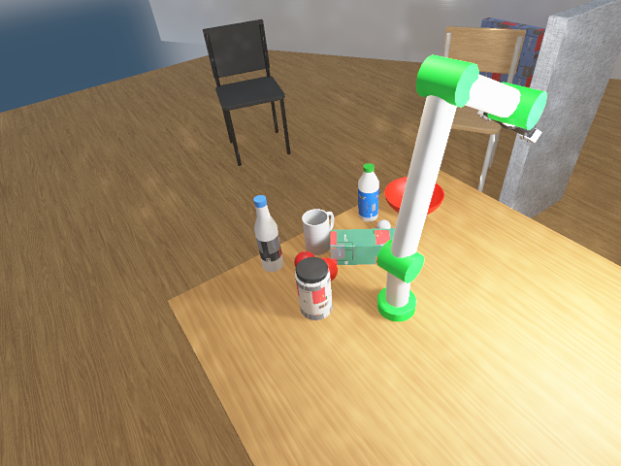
Please determine how far apart the mug at pixel 317,233 and point 253,178 are.
=> 1.850 m.
What is the distance between the camera and the mug at pixel 317,233?
=> 1.115 m.
Which of these is closer to the viewer: point 345,231 or point 253,178?
=> Point 345,231.
Tell me how far into the scene the box at pixel 358,245 sits, measured from the camera.
=> 1.082 m.
Camera-to-bottle at pixel 368,194 range?
=> 1.195 m.
